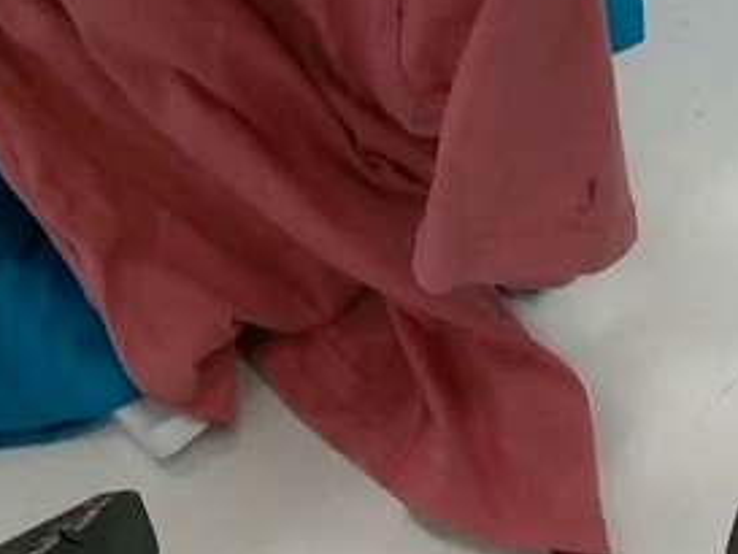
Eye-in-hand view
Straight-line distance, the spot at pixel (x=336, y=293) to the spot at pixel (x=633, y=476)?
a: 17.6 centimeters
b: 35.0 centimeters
a
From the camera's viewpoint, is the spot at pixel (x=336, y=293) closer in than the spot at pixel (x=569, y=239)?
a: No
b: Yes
a
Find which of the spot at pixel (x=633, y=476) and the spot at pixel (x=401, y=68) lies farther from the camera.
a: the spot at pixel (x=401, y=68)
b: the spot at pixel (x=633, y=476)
b
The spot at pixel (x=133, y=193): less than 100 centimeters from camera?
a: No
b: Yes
b
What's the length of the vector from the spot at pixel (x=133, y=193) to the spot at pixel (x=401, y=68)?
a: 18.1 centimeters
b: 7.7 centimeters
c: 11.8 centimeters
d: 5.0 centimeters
a
